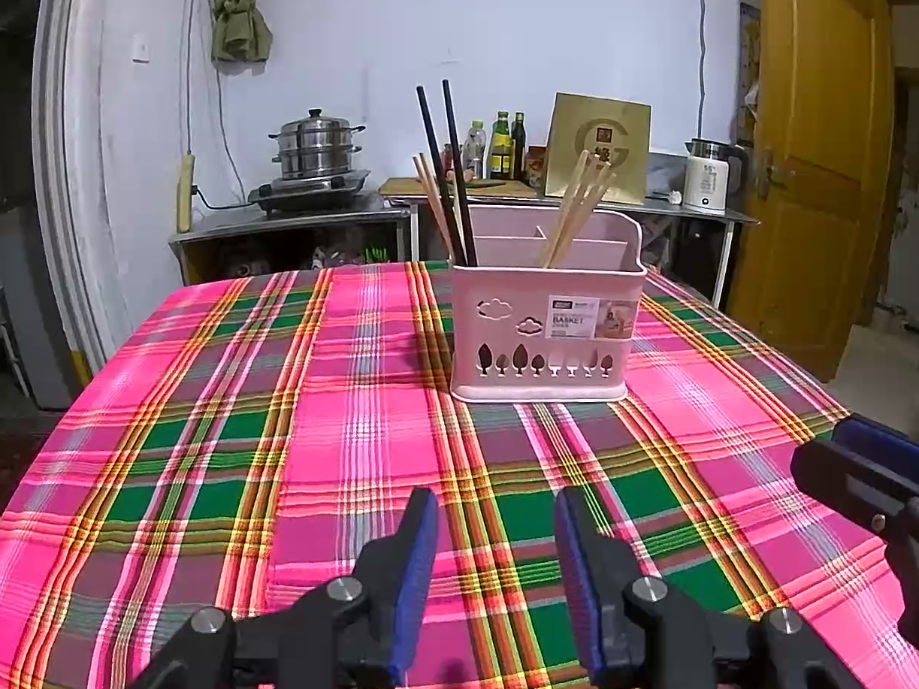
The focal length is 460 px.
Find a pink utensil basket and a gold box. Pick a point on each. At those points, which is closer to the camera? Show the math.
Pink utensil basket: at (536, 334), depth ~ 34.2 cm
Gold box: at (611, 127), depth ~ 111.1 cm
Depths: 34.2 < 111.1
Answer: pink utensil basket
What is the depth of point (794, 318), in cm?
159.3
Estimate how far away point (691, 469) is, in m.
0.30
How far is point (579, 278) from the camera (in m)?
0.32
